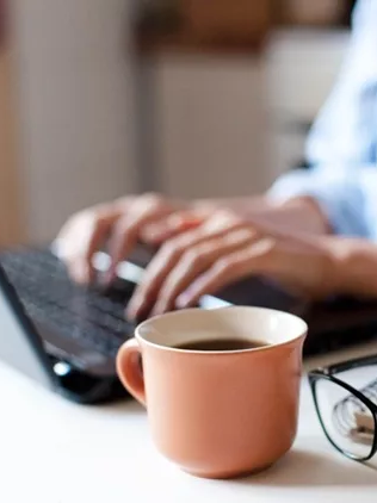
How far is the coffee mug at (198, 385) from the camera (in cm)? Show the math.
Edges: (115, 363), (302, 363)
Physical size ≈ 10.2 cm
Size in pixels = 302 - 115 = 187 px
Focal length ≈ 1060 px
Distance from the camera = focal length × physical size / size in pixels = 1060 × 10.2 / 187 = 57.8 cm
